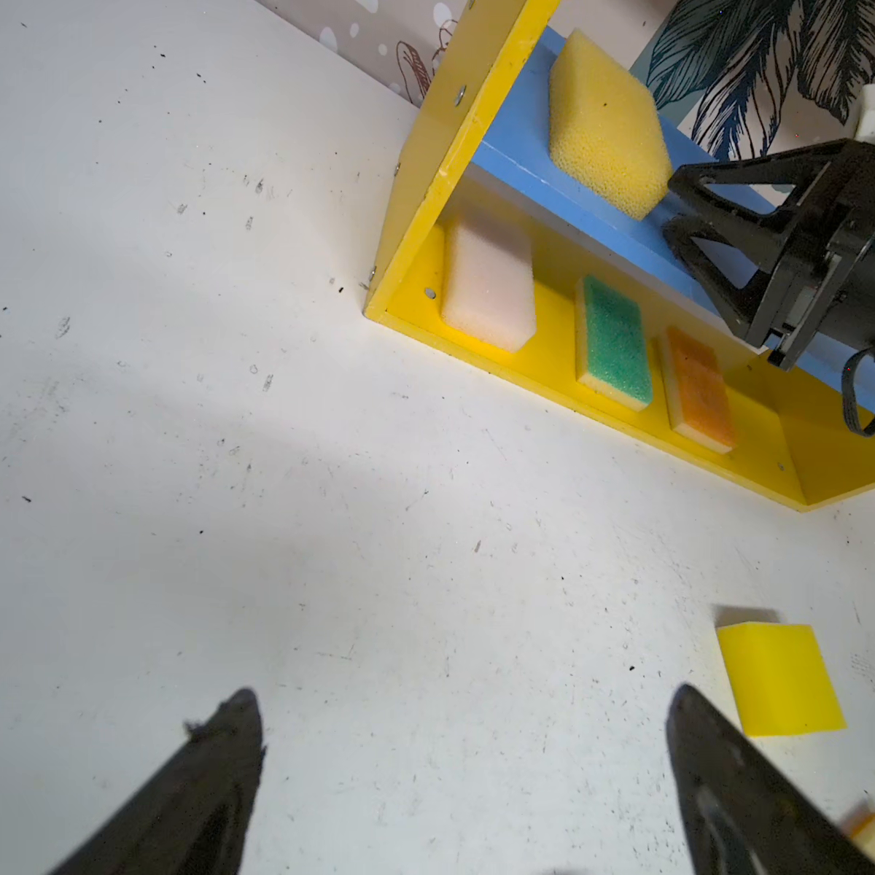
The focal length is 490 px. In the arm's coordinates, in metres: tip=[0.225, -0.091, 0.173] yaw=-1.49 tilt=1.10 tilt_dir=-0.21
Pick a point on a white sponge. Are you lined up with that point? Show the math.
White sponge: at (487, 308)
Spot straight below the gripper: (270, 737)
Offset right in the picture ≈ 0.097 m
Offset up in the picture ≈ 0.255 m
Picture right, in the arm's axes = (cos(yaw), sin(yaw)) = (cos(-1.49), sin(-1.49)) = (0.081, -0.997)
Picture up, in the arm's axes = (-sin(yaw), cos(yaw)) = (0.997, 0.081)
Move = offset right × picture right + offset up × picture up = 0.097 × (0.081, -0.997) + 0.255 × (0.997, 0.081) = (0.262, -0.076) m
New position = tip + move = (0.225, -0.091) + (0.262, -0.076) = (0.487, -0.167) m
Length of the move = √(0.262² + (-0.076)²) = 0.273 m
Lined up (within 0.02 m)? 0.273 ≥ 0.02, so no
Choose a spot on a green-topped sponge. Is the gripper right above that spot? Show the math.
Green-topped sponge: at (613, 362)
Spot straight below the gripper: (270, 737)
Offset right in the picture ≈ 0.228 m
Offset up in the picture ≈ 0.261 m
Picture right, in the arm's axes = (cos(yaw), sin(yaw)) = (cos(-1.49), sin(-1.49)) = (0.081, -0.997)
Picture up, in the arm's axes = (-sin(yaw), cos(yaw)) = (0.997, 0.081)
Move = offset right × picture right + offset up × picture up = 0.228 × (0.081, -0.997) + 0.261 × (0.997, 0.081) = (0.279, -0.206) m
New position = tip + move = (0.225, -0.091) + (0.279, -0.206) = (0.504, -0.297) m
Length of the move = √(0.279² + (-0.206)²) = 0.347 m
Lined up (within 0.02 m)? 0.347 ≥ 0.02, so no
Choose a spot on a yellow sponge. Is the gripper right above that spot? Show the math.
Yellow sponge: at (608, 150)
Spot straight below the gripper: (270, 737)
Offset right in the picture ≈ 0.096 m
Offset up in the picture ≈ 0.257 m
Picture right, in the arm's axes = (cos(yaw), sin(yaw)) = (cos(-1.49), sin(-1.49)) = (0.081, -0.997)
Picture up, in the arm's axes = (-sin(yaw), cos(yaw)) = (0.997, 0.081)
Move = offset right × picture right + offset up × picture up = 0.096 × (0.081, -0.997) + 0.257 × (0.997, 0.081) = (0.264, -0.075) m
New position = tip + move = (0.225, -0.091) + (0.264, -0.075) = (0.489, -0.166) m
Length of the move = √(0.264² + (-0.075)²) = 0.274 m
Lined up (within 0.02 m)? 0.274 ≥ 0.02, so no
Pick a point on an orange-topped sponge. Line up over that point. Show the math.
Orange-topped sponge: at (695, 393)
Spot straight below the gripper: (270, 737)
Offset right in the picture ≈ 0.333 m
Offset up in the picture ≈ 0.266 m
Picture right, in the arm's axes = (cos(yaw), sin(yaw)) = (cos(-1.49), sin(-1.49)) = (0.081, -0.997)
Picture up, in the arm's axes = (-sin(yaw), cos(yaw)) = (0.997, 0.081)
Move = offset right × picture right + offset up × picture up = 0.333 × (0.081, -0.997) + 0.266 × (0.997, 0.081) = (0.292, -0.310) m
New position = tip + move = (0.225, -0.091) + (0.292, -0.310) = (0.517, -0.401) m
Length of the move = √(0.292² + (-0.310)²) = 0.426 m
Already lined up (within 0.02 m)? 0.426 ≥ 0.02, so no
